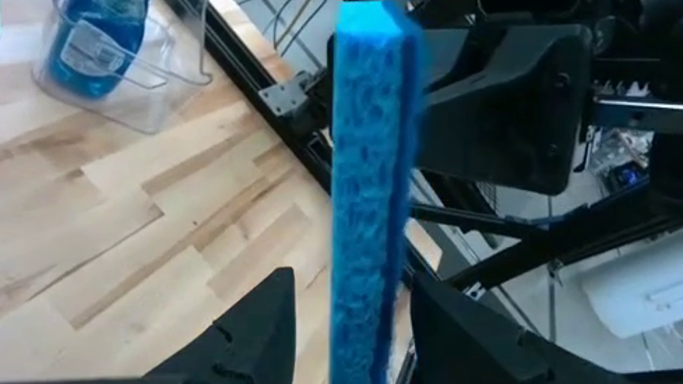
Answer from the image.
Need depth of the sponge seen at x=366, y=208 from the camera. Give it in centimeters.
=> Approximately 10.1 cm.
Measure how far point x=456, y=278 and the sponge seen at x=366, y=208 are from each other. Give it in centimeters.
=> Approximately 66.8 cm.
Depth order question: does point x=545, y=306 come after point x=456, y=278 going away from the camera? Reply YES or NO.
=> YES.
Is the distance from the camera to point x=305, y=116 greater than the distance to point x=182, y=246? Reply YES or NO.
=> YES.
Which has the larger distance to the camera, point x=218, y=116 or point x=584, y=345?
=> Point x=584, y=345.
distance from point x=545, y=306 to point x=182, y=246, in centimeters?
=> Approximately 353.1 cm.
Estimate the real-world distance between point x=218, y=116 and point x=305, y=116. Give it in centimeters.
=> Approximately 13.9 cm.
Point x=404, y=45 — depth, in centimeters?
=> Approximately 9.1 cm.
